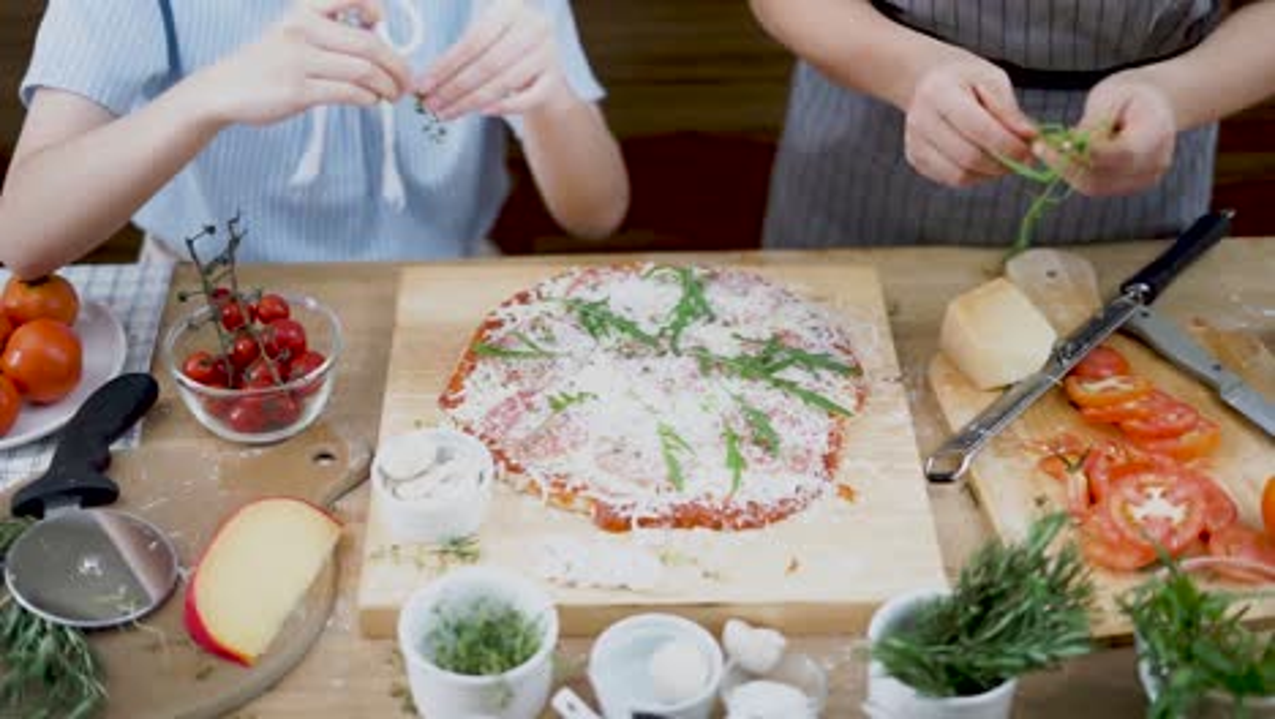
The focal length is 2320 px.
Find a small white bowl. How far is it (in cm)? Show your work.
Position in the image: (442, 505)
Endpoints: (388, 524), (489, 453)
Apparent size = √((489 − 388)² + (524 − 453)²) = 123 px
Real size ≈ 8.2 cm
Depth = focal length × real size ÷ apparent size = 2320 × 8.2 ÷ 123 = 154.7 cm
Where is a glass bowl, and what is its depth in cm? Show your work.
Position in the image: (257, 401)
Endpoints: (175, 382), (333, 371)
Apparent size = √((333 − 175)² + (382 − 371)²) = 158 px
Real size ≈ 11.3 cm
Depth = focal length × real size ÷ apparent size = 2320 × 11.3 ÷ 158 = 165.9 cm
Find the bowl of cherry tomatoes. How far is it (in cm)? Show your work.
Position in the image: (254, 363)
Endpoints: (170, 371), (339, 355)
Apparent size = √((339 − 170)² + (371 − 355)²) = 170 px
Real size ≈ 12.1 cm
Depth = focal length × real size ÷ apparent size = 2320 × 12.1 ÷ 170 = 165.1 cm
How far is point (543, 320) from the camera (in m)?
1.743
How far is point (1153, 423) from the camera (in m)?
1.635
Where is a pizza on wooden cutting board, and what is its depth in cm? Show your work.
Position in the image: (663, 396)
Endpoints: (450, 379), (859, 407)
Apparent size = √((859 − 450)² + (407 − 379)²) = 410 px
Real size ≈ 29.5 cm
Depth = focal length × real size ÷ apparent size = 2320 × 29.5 ÷ 410 = 166.9 cm
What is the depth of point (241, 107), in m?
1.657
